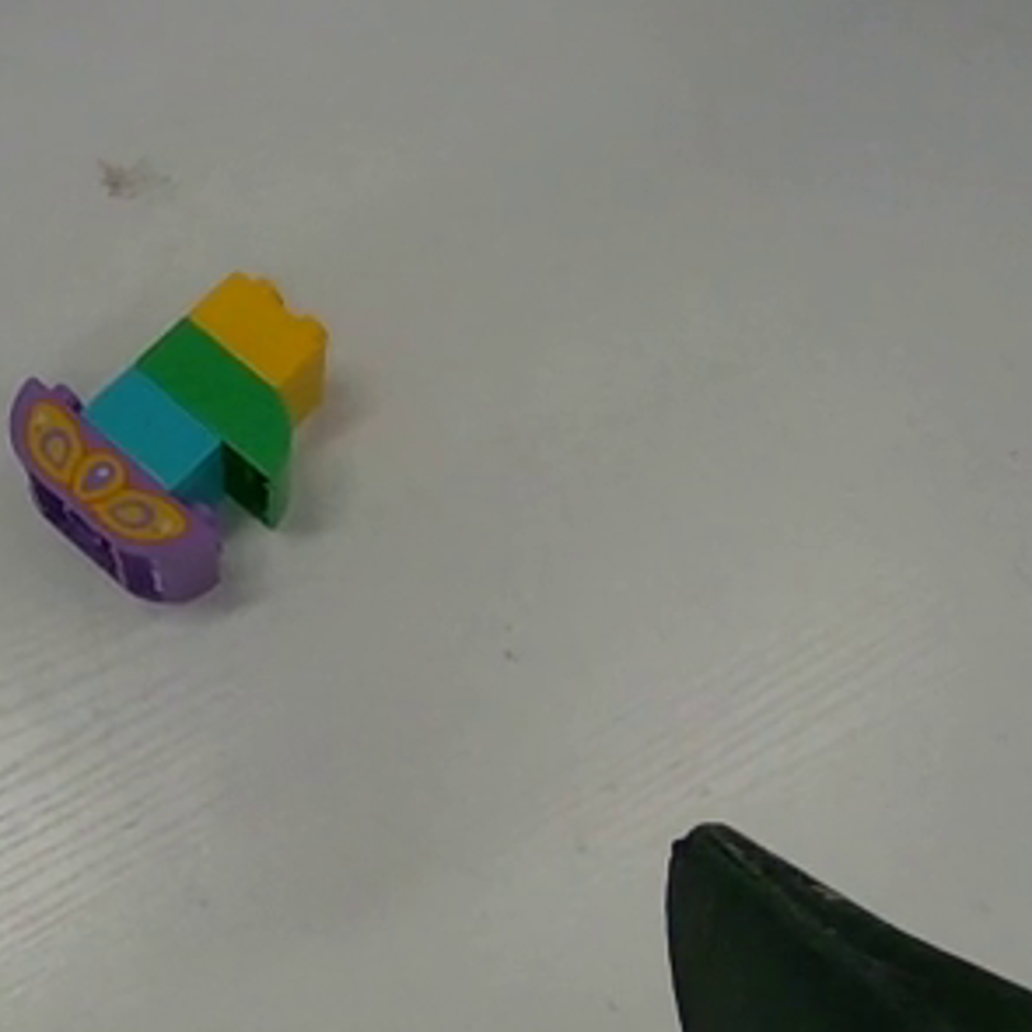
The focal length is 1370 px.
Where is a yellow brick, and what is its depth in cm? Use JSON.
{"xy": [250, 320], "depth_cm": 34.5}
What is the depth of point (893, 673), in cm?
35.7
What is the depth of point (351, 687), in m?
0.350
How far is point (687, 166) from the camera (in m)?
0.402
